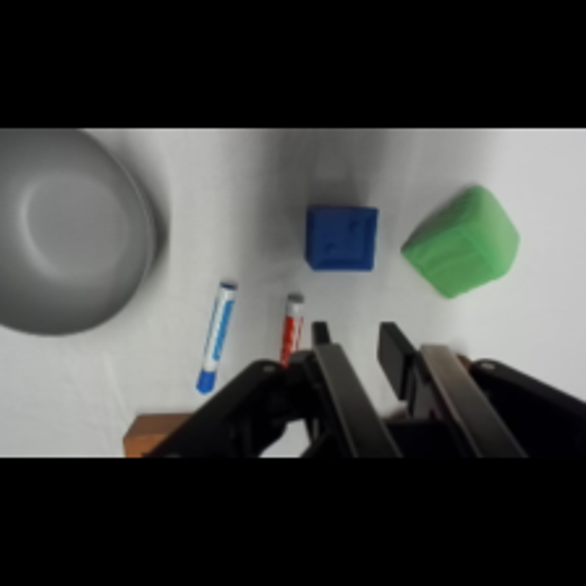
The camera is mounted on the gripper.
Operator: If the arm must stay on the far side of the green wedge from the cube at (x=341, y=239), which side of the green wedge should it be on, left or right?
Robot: Right.
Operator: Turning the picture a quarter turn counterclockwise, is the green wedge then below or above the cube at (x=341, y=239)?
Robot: Above.
